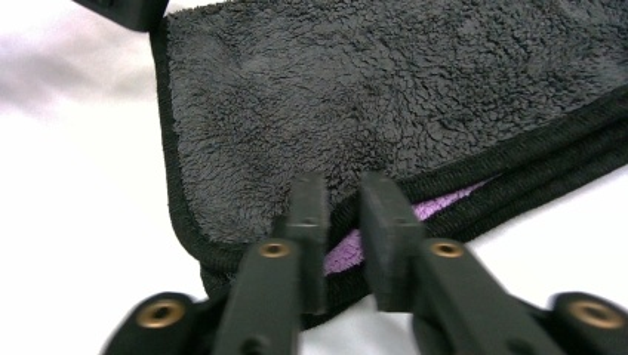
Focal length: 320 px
the spot at 488,36 camera distance - 5.2 inches
the towel at 371,95 depth - 4.6 inches
